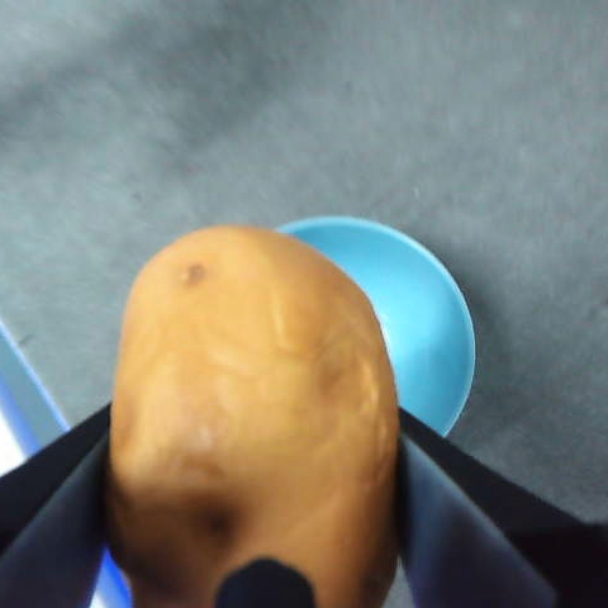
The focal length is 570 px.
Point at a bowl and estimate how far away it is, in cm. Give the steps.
Pixel: (431, 323)
Endpoints: (341, 216), (466, 399)
Span in the image = sqrt((466 - 341)^2 + (399 - 216)^2) = 222 px
Actual span ≈ 9.6 cm
Depth = focal length * actual span / span in the image = 570 * 9.6 / 222 = 24.6 cm
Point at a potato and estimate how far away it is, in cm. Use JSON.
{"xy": [256, 418], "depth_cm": 8.7}
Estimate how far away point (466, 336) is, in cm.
23.5
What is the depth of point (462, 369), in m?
0.235
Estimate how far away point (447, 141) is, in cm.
32.4
